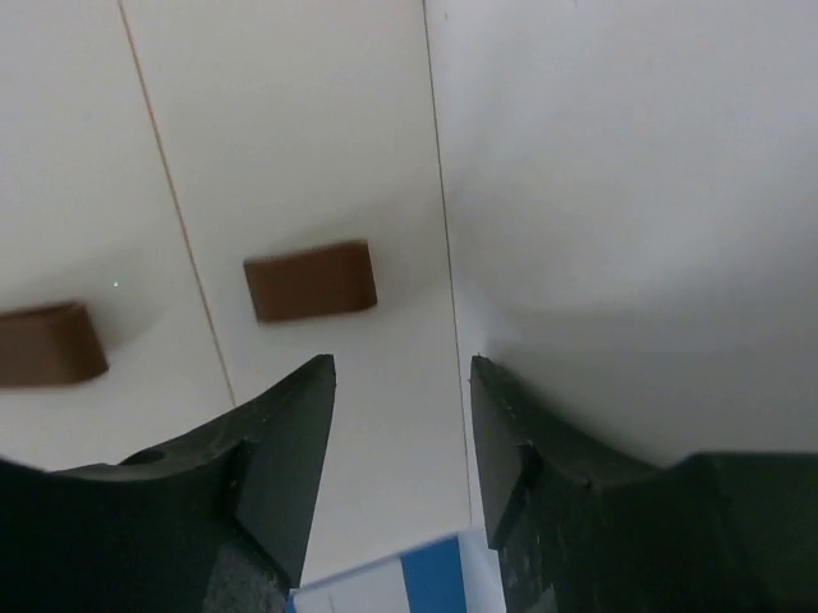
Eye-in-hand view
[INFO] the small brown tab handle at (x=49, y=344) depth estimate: 12.0 centimetres
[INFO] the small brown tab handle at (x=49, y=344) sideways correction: left by 8.4 centimetres
